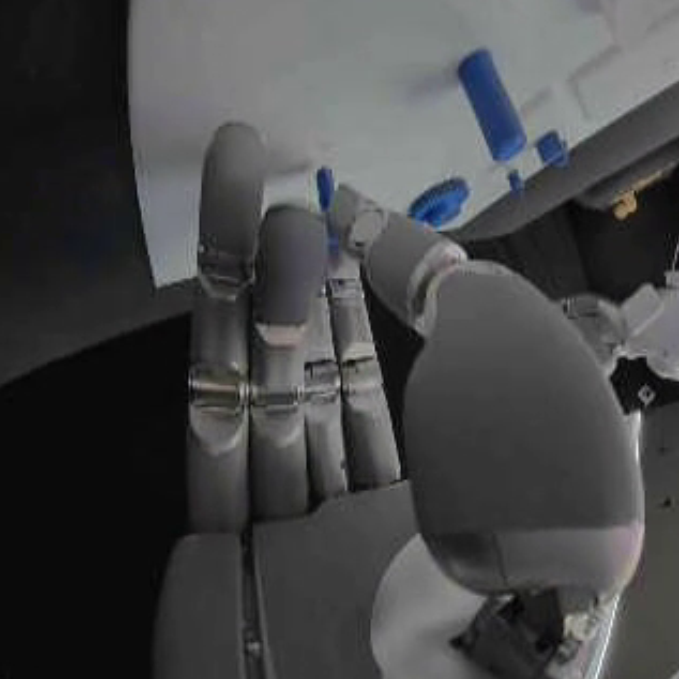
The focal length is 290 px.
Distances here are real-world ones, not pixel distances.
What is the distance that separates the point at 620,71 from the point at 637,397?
3644 millimetres

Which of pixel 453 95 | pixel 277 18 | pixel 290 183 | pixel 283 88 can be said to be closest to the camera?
pixel 277 18

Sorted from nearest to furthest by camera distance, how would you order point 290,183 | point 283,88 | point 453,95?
point 283,88
point 453,95
point 290,183

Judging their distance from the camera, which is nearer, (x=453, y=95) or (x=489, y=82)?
(x=489, y=82)

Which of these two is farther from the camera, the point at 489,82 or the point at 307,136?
the point at 307,136

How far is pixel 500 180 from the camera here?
0.265 meters

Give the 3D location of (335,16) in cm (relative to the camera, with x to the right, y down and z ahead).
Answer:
(-0.6, -8.7, 7.4)

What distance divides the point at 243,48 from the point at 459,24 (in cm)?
8.6

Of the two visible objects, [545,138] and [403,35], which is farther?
[545,138]

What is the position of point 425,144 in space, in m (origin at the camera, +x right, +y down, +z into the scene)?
(0.053, -0.102, 0.164)

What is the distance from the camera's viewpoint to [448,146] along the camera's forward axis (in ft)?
0.569

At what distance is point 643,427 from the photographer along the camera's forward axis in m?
1.797

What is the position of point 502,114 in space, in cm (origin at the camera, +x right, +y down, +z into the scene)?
(6.0, -7.1, 8.5)

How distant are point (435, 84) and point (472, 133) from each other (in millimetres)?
67

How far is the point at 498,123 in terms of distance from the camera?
0.086 metres

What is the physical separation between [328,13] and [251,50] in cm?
2.8

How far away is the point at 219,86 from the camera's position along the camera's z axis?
0.085m

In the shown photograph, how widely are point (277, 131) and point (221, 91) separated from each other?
35 millimetres

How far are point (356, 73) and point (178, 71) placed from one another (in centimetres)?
7.0

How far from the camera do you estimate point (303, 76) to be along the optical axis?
0.095m

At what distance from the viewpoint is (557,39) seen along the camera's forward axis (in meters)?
0.087

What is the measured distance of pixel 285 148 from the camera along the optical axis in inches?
5.16

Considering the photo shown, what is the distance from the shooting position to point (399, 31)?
3.32 inches
